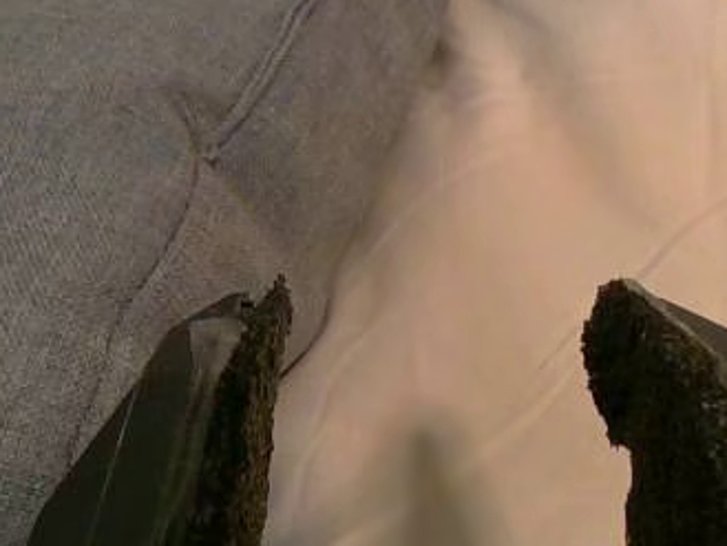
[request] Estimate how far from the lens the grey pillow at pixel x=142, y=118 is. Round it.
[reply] 17 centimetres
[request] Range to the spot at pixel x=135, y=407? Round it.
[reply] 8 centimetres
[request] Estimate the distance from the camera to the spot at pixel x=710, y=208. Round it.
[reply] 23 centimetres
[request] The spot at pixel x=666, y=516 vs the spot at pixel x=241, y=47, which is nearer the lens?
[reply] The spot at pixel x=666, y=516
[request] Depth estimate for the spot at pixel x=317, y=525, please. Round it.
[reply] 22 centimetres
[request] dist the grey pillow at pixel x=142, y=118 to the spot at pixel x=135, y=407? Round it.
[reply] 10 centimetres
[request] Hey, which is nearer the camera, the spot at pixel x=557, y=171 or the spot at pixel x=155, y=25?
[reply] The spot at pixel x=155, y=25
